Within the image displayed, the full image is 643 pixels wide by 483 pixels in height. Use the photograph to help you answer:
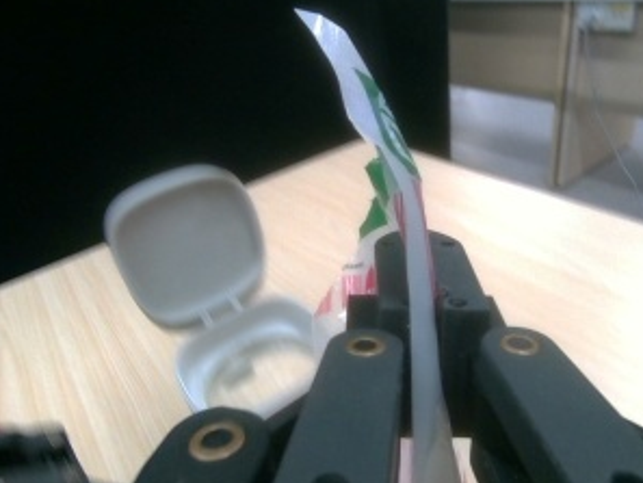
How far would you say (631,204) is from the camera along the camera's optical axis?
1.595 meters

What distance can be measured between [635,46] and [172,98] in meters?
1.388

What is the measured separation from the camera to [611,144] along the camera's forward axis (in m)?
1.852

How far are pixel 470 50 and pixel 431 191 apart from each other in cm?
150.9

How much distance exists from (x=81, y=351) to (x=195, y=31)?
0.560 m

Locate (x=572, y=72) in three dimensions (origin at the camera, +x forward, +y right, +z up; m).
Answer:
(1.530, 0.866, 0.583)

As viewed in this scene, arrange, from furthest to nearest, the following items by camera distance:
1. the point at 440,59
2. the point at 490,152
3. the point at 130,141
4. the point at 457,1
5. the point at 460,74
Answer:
1. the point at 490,152
2. the point at 460,74
3. the point at 457,1
4. the point at 440,59
5. the point at 130,141

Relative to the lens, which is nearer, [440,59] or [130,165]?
[130,165]

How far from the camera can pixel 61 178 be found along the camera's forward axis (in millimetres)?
756

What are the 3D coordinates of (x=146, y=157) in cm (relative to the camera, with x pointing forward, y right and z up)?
(81.0, -28.7, 14.0)

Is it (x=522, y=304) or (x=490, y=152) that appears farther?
(x=490, y=152)

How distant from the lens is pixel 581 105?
5.223 feet

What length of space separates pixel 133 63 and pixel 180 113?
0.103 m

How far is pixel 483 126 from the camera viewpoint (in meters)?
2.414

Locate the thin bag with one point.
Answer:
[384,128]

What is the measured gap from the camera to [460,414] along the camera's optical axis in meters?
0.076

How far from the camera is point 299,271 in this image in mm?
471

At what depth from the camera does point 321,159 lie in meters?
0.701
